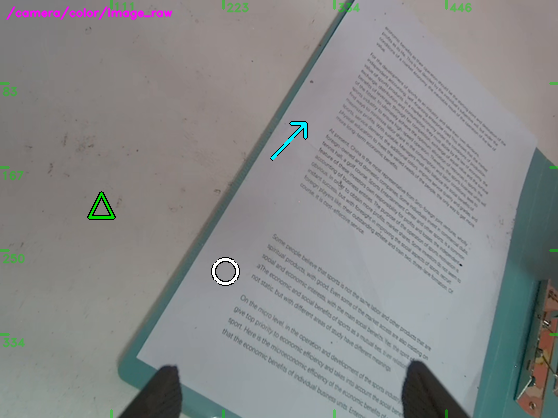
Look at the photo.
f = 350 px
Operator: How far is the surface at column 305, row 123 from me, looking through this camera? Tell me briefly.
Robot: Its depth is about 23.4cm.
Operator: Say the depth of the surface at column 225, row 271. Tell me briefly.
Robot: I'd say 20.2cm.
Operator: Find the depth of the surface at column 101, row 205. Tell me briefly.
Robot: 18.3cm from the camera.
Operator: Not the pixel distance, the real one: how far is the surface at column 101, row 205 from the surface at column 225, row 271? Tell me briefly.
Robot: Around 7.3cm, point to point.
